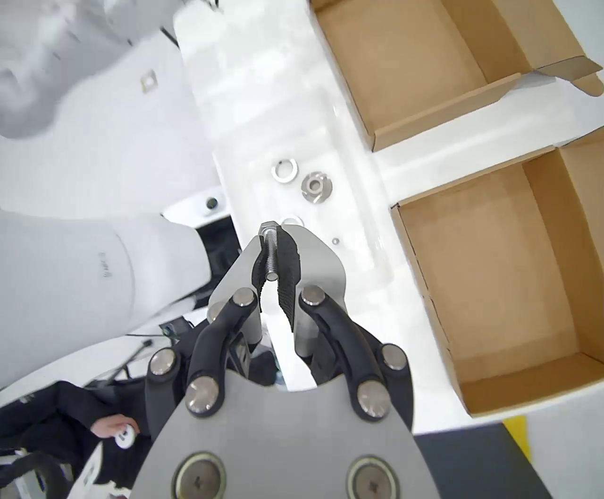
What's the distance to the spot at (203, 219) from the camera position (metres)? 0.88 m
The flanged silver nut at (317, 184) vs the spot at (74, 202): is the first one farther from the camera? no
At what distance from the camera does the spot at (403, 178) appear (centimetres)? 37 cm
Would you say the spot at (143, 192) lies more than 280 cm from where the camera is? no
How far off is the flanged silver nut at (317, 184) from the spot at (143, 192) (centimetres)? 137 cm
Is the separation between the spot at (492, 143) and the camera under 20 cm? no
